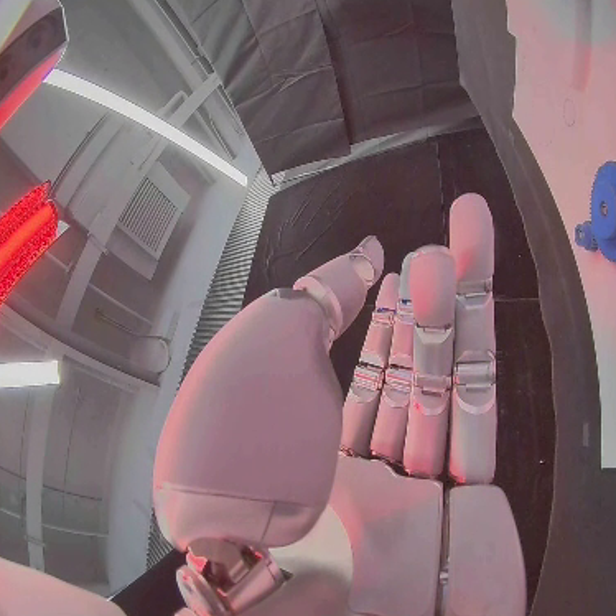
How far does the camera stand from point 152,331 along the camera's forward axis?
1662 mm

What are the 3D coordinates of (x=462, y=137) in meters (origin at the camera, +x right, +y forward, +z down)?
(0.772, 0.866, -0.724)

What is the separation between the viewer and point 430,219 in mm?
796

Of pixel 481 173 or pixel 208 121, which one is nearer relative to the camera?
pixel 481 173

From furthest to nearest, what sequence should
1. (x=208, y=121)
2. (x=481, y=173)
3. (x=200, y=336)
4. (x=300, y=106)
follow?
(x=208, y=121) > (x=200, y=336) > (x=300, y=106) > (x=481, y=173)

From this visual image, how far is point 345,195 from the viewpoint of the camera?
3.693 ft

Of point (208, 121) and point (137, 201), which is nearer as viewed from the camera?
point (137, 201)

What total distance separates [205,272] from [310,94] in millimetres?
1236

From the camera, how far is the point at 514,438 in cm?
41.0

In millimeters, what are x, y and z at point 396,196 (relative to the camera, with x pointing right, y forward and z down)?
(398, 938, -416)

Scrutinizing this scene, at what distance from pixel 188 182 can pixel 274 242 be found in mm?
1456

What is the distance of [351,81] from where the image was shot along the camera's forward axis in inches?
36.60

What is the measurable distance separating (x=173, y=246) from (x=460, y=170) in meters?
2.210

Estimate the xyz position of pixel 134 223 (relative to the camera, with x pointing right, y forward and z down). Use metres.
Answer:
(-1.462, 1.534, -0.585)

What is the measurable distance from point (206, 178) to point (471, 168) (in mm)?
2417

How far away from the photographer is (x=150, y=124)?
43.29 inches

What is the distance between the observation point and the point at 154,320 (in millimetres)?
1698

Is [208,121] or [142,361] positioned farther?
[208,121]

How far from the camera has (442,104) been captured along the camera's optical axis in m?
0.865

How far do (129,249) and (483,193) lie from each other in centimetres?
234.3

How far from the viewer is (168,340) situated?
4.922 ft

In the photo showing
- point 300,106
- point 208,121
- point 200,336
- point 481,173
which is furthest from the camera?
point 208,121

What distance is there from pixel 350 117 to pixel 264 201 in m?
0.783
